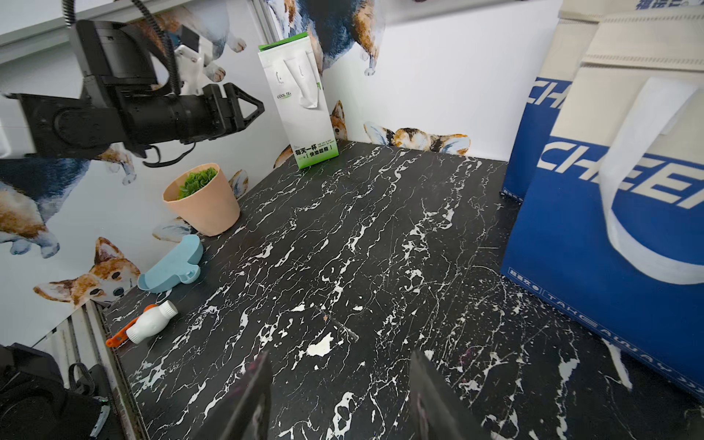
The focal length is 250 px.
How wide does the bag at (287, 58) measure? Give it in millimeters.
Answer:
118 mm, roughly.
